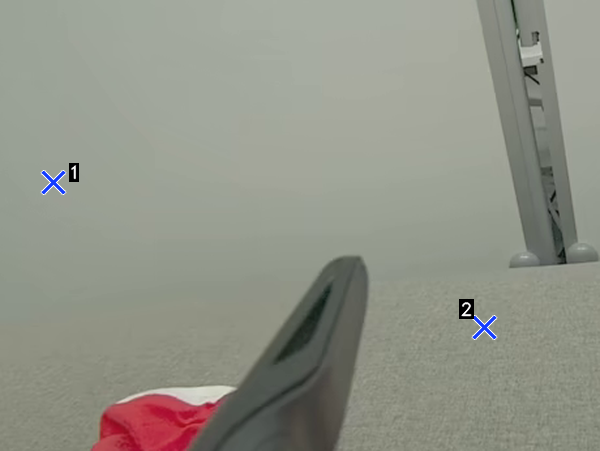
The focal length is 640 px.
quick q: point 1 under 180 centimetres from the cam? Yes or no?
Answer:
Yes
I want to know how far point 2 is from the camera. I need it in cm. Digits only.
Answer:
39.4
